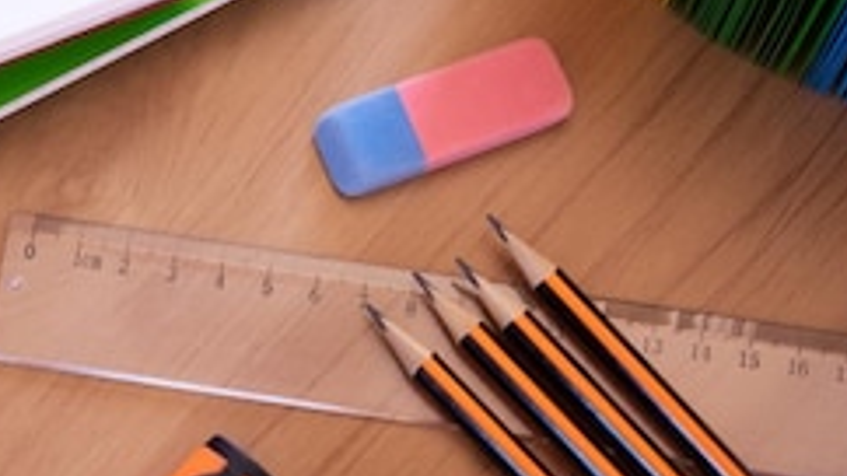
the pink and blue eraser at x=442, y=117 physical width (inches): 0.7
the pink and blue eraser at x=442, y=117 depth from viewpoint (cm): 51.8
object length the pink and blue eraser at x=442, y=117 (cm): 4.9
